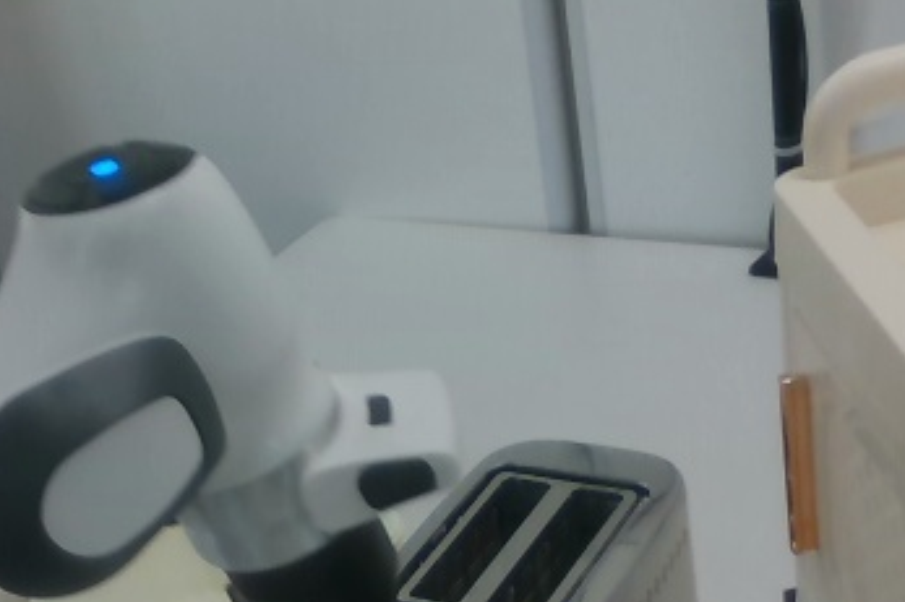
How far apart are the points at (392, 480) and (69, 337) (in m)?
0.157
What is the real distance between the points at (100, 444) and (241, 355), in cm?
7.5
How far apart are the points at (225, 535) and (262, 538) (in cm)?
1.6
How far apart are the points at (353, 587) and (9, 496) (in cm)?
19.0
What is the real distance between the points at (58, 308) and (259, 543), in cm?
14.3
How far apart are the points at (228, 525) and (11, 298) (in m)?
0.136
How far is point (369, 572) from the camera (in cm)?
70.3
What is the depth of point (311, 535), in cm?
66.8
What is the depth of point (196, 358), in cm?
60.5
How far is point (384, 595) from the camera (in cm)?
71.3
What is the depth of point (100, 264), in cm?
57.9
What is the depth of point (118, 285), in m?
0.581
